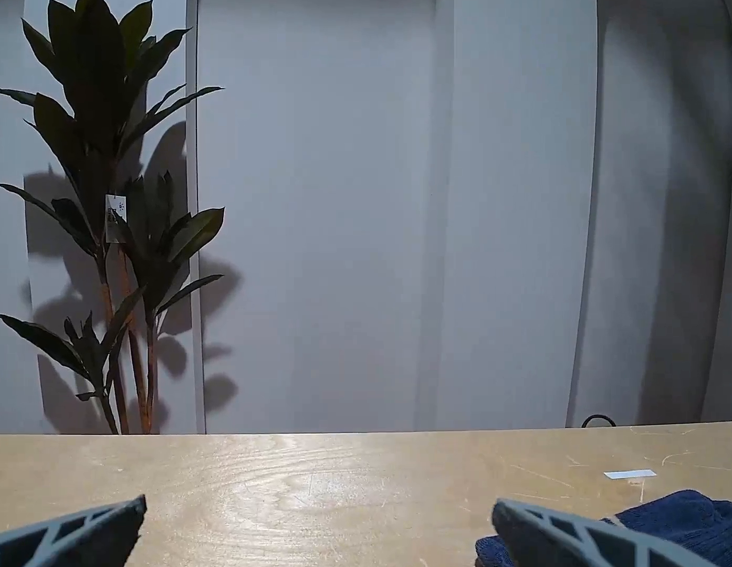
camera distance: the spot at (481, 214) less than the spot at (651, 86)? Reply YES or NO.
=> YES.
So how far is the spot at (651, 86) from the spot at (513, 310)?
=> The straight-line distance between the spot at (651, 86) and the spot at (513, 310) is 1.06 m.
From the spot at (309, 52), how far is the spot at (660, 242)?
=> The Euclidean distance from the spot at (309, 52) to the spot at (660, 242) measures 1.50 m.
